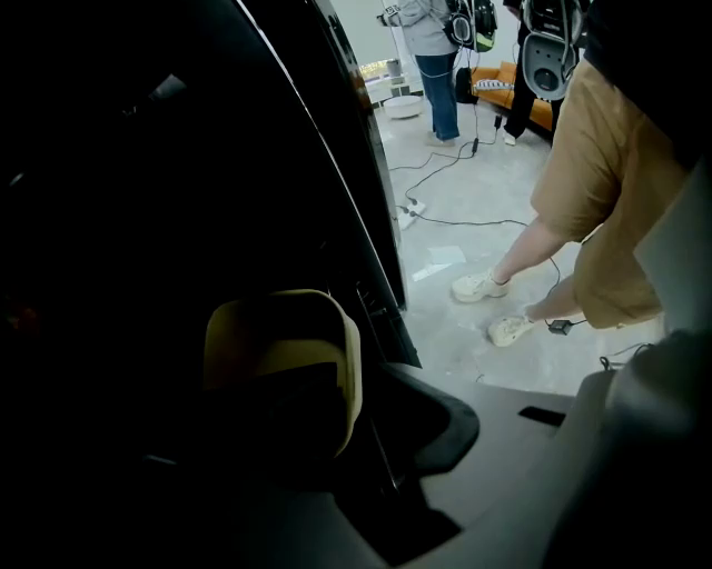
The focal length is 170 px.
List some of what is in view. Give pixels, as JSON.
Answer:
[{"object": "yellow container", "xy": [284, 361]}]

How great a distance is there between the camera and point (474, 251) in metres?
0.916

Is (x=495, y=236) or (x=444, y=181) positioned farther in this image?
(x=444, y=181)

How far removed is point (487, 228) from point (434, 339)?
32.87 inches

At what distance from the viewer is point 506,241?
2.846 ft

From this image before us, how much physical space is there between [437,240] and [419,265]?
21.8 cm

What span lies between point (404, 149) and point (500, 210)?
1.153m

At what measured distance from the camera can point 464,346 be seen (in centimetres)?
72.3

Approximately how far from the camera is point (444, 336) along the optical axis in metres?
0.779

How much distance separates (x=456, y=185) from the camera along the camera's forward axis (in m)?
1.139

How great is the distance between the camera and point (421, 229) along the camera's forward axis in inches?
42.97

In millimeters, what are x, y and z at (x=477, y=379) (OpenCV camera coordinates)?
(583, 468, 633)

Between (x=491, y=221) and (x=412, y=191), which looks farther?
(x=412, y=191)

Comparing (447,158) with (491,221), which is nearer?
(491,221)

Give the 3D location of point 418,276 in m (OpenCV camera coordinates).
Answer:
(0.380, -0.033, 0.973)

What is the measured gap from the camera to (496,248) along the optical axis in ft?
2.873

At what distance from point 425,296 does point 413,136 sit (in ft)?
6.196

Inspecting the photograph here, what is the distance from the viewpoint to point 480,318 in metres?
0.746
